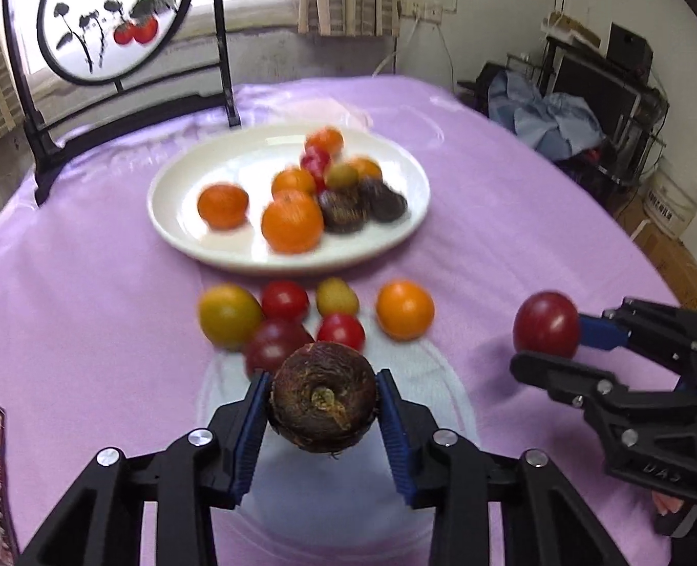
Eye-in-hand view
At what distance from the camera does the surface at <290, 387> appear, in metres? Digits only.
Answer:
0.103
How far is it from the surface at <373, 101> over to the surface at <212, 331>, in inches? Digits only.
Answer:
18.6
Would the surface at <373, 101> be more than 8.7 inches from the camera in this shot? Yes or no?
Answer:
yes
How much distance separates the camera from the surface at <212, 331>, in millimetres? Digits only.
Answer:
166
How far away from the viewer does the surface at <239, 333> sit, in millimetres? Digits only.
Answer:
168
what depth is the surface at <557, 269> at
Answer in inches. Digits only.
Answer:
9.8
